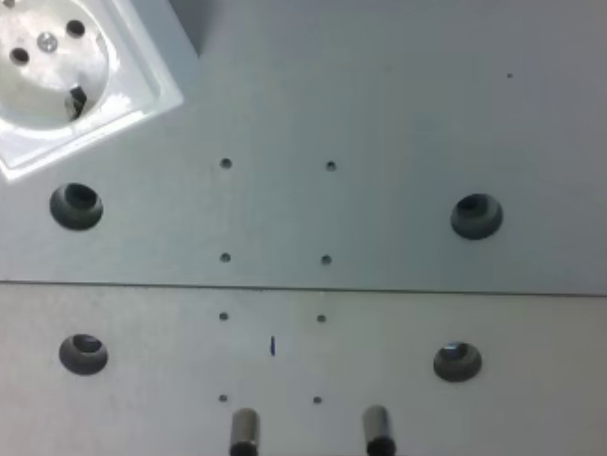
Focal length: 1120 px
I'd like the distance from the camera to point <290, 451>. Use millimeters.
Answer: That's 423 mm.
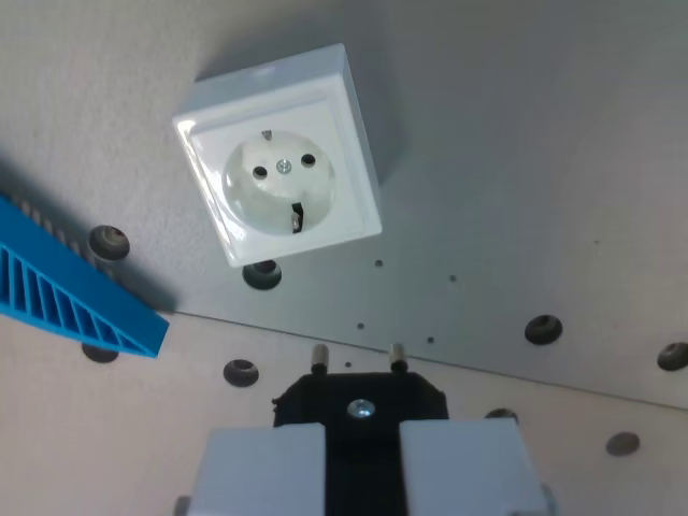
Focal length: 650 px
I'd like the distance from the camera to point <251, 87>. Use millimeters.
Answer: That's 221 mm.
